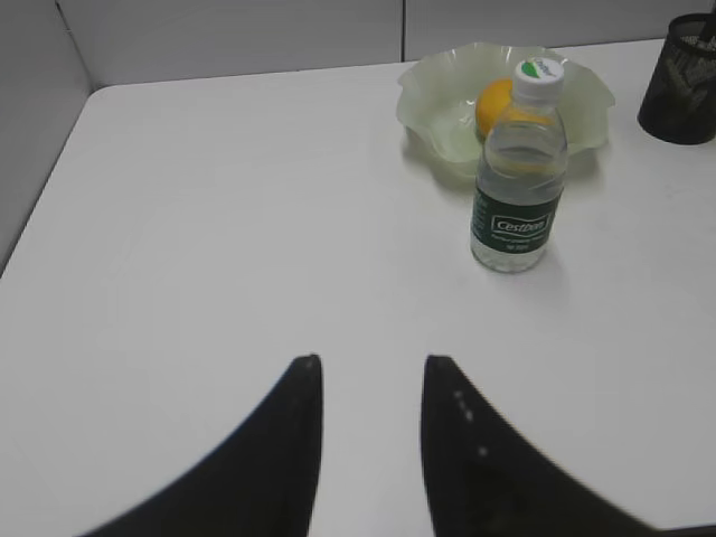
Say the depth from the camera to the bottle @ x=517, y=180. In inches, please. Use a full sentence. From the viewpoint of this photo, the bottle @ x=517, y=180 is 15.3 in away.
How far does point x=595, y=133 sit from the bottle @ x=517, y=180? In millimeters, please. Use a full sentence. In the real scene, the bottle @ x=517, y=180 and point x=595, y=133 are separated by 179 mm, point to point.
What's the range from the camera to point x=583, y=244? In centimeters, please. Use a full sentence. From where the picture was taken, point x=583, y=244 is about 47.5 cm away.
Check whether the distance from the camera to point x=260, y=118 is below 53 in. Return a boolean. True
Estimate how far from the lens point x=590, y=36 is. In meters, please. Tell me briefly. From the lens, point x=590, y=36 is about 0.713 m away.
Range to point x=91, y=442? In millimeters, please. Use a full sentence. Seen from the camera, point x=91, y=442 lies at a depth of 372 mm.
